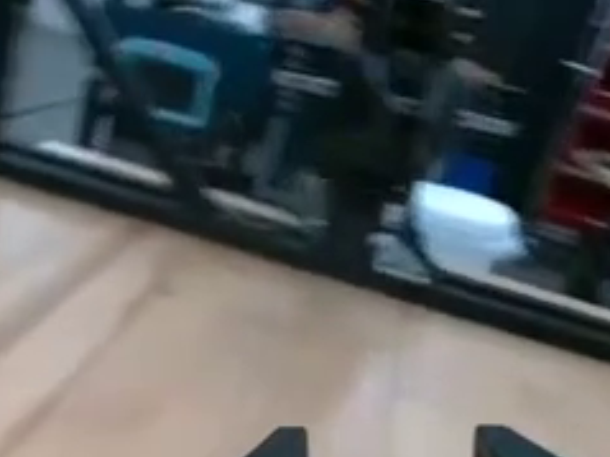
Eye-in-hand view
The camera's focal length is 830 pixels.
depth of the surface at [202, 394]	42.7 cm.
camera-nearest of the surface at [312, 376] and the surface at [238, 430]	The surface at [238, 430].
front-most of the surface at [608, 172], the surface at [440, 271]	The surface at [440, 271].
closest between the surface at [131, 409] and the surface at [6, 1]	The surface at [131, 409].
